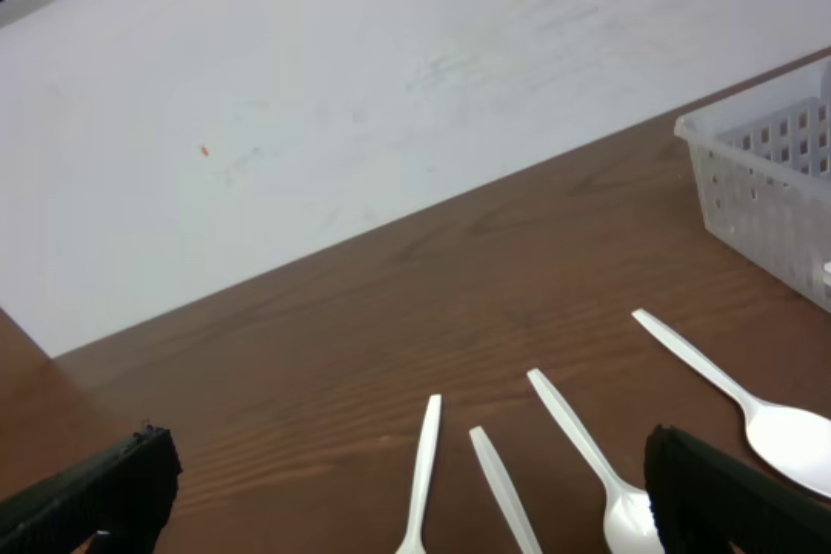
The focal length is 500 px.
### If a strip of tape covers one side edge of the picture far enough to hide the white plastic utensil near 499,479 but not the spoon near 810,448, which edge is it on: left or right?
left

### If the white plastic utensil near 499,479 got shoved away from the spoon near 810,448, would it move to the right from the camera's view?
no

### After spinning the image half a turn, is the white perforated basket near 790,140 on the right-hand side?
no

